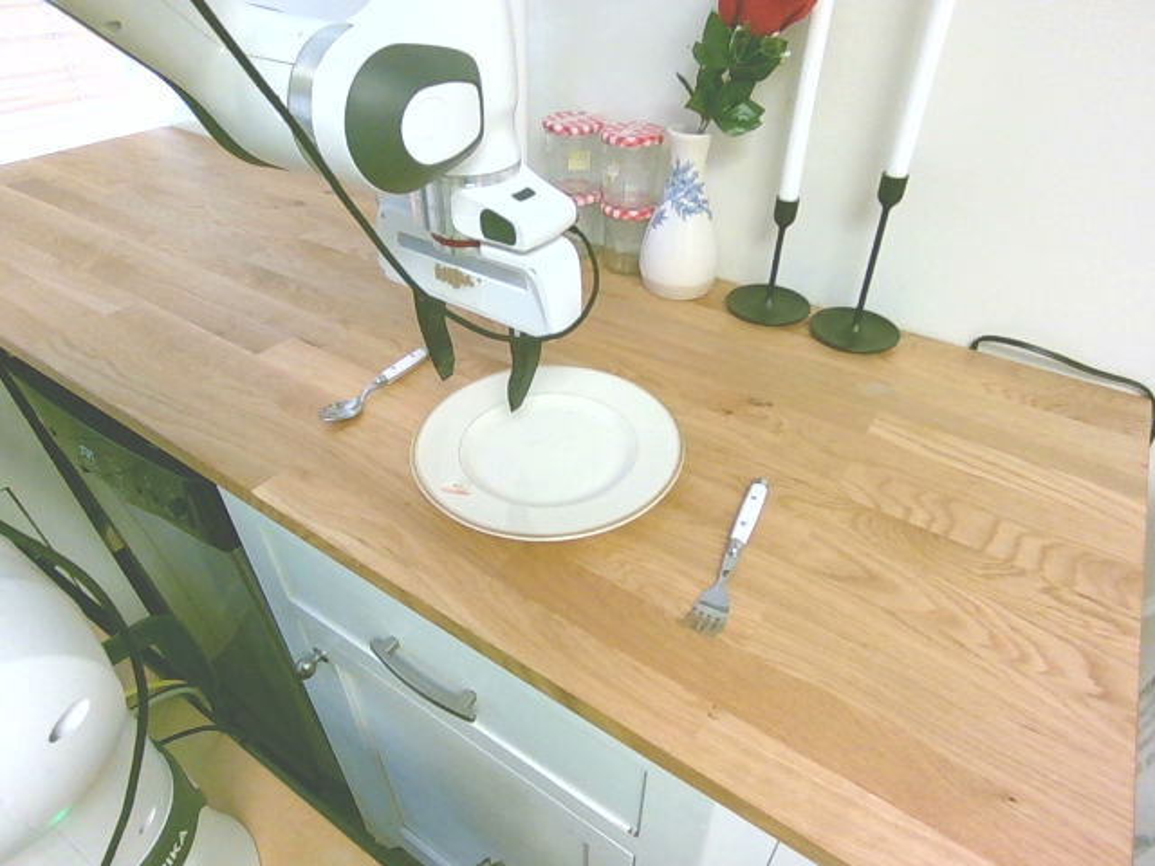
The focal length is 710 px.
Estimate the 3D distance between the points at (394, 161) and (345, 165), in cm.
3.1
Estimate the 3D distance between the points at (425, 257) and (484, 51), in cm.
18.1
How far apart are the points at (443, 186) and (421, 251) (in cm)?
9.8
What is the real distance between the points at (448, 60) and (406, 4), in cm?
4.0
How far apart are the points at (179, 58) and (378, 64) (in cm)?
12.0
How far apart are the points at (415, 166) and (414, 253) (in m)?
0.181
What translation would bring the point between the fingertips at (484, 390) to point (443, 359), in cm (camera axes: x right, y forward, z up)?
-3.9, -0.4, 2.9
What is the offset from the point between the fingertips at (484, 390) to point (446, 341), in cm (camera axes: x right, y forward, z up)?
-3.4, -0.9, 4.5
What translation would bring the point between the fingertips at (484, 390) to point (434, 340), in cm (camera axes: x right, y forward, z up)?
-4.5, -1.3, 4.6
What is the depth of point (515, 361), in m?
0.609
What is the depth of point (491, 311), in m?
0.582
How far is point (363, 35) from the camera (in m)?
0.402
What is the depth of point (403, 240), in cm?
60.5
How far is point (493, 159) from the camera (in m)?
0.508
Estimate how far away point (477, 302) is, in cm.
58.6
